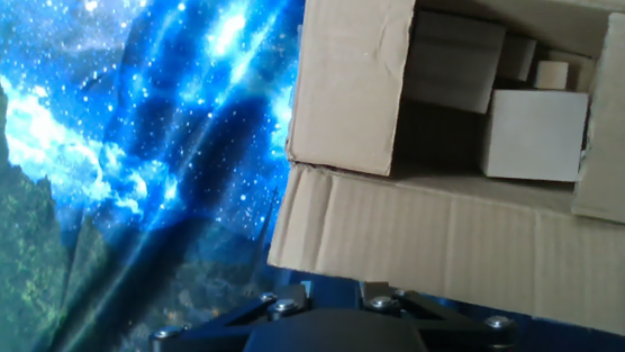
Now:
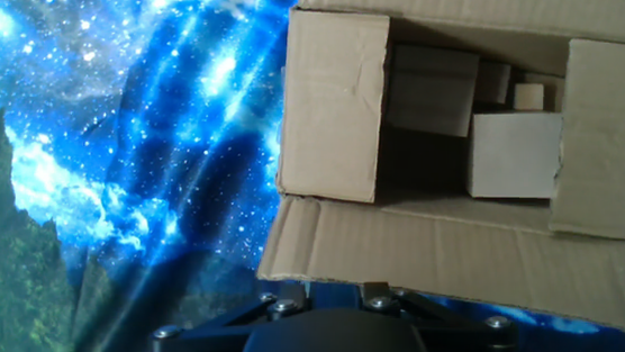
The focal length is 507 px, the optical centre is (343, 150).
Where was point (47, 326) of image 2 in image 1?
[39, 288]
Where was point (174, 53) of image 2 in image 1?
[181, 7]
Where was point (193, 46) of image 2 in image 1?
[201, 1]
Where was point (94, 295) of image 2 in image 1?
[89, 258]
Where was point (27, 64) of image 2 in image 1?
[25, 10]
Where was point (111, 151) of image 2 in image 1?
[111, 108]
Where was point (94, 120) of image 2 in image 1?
[94, 75]
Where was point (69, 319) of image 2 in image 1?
[62, 282]
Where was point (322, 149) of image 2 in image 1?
[337, 115]
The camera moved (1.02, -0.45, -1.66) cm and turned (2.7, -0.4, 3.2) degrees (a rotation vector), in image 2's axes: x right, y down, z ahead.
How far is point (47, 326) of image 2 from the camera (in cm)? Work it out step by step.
Match in image 1: (39, 288)
Lens distortion: small
With the camera's turn undone = (39, 288) rotated by (-2.7, 0.4, -3.2) degrees = (48, 330)
Shift in y = 330 − 326 = 4 px, too small to triangulate
Depth ≈ 46.2 cm
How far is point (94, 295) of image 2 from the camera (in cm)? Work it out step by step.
Match in image 1: (89, 258)
Lens distortion: small
With the camera's turn undone = (89, 258) rotated by (-2.7, 0.4, -3.2) degrees = (98, 297)
Shift in x = 98 − 94 = 4 px, too small to triangulate
Depth ≈ 45.5 cm
